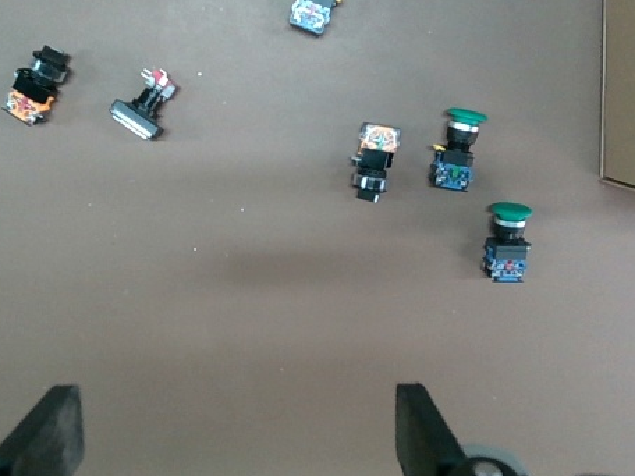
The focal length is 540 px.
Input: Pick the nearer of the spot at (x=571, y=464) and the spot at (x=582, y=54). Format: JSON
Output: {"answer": "spot at (x=582, y=54)"}
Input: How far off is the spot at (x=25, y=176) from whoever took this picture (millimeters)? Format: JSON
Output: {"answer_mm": 542}
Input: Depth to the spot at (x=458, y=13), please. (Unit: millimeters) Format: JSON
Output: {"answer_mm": 520}
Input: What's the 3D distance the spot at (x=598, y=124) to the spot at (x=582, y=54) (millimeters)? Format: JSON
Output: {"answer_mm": 72}
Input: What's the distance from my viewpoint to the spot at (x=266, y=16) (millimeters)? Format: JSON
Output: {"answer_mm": 511}
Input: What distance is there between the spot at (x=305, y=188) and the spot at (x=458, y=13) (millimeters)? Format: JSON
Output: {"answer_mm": 227}
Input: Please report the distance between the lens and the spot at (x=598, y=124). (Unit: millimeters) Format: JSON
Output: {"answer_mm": 558}
